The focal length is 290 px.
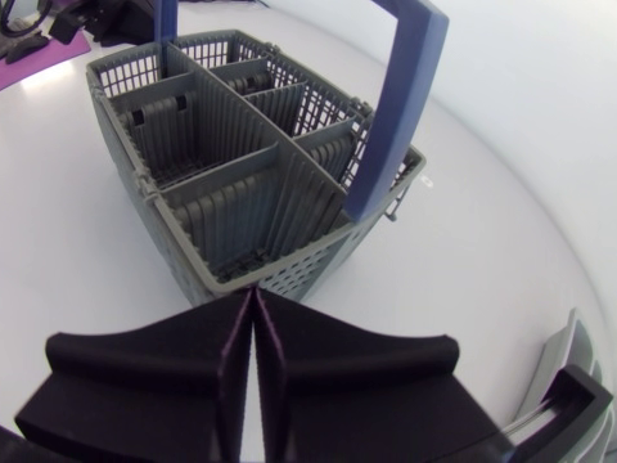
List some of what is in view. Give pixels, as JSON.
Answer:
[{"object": "basket", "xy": [230, 167]}]

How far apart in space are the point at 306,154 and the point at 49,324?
22.7 centimetres

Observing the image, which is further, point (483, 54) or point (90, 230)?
point (483, 54)

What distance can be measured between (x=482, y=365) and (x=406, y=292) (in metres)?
0.119

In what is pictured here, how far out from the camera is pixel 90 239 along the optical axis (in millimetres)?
198

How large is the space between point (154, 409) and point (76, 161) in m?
0.319

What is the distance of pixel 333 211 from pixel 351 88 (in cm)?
37.7

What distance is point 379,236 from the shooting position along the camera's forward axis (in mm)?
285

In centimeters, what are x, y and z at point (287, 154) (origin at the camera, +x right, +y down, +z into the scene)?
(-1.2, -4.4, 16.5)

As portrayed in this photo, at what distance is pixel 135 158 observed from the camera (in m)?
0.121

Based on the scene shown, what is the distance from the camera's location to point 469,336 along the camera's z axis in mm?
248

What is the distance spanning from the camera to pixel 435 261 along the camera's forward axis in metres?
0.286

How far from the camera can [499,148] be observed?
0.485 m

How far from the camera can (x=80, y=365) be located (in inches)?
1.27

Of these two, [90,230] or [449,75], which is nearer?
[90,230]

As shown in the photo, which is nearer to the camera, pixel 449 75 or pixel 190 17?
pixel 449 75

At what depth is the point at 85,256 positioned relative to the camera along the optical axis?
19.0 centimetres

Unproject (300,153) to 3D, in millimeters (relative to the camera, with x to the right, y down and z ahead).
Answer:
(-4, -43, 159)
